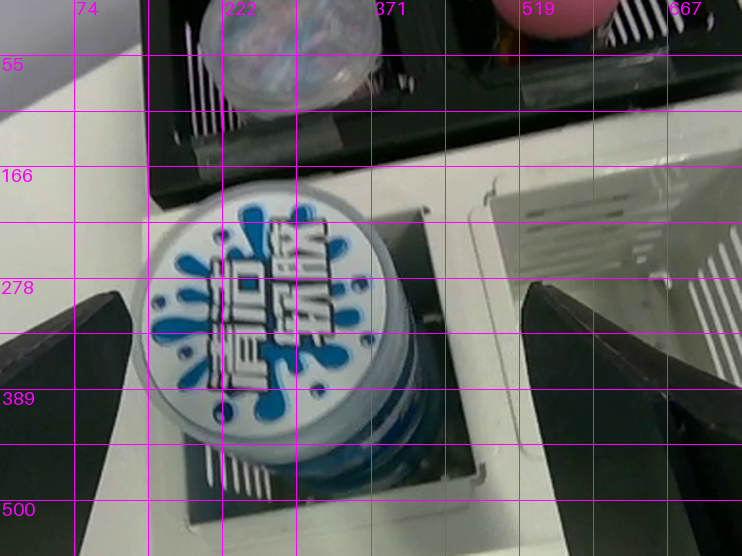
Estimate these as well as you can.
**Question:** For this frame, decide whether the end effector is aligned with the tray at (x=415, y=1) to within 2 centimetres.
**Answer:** no

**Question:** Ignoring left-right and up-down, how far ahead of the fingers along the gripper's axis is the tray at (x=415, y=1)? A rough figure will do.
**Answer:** 13 centimetres

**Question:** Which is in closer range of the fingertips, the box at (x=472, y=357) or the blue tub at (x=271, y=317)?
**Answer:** the blue tub

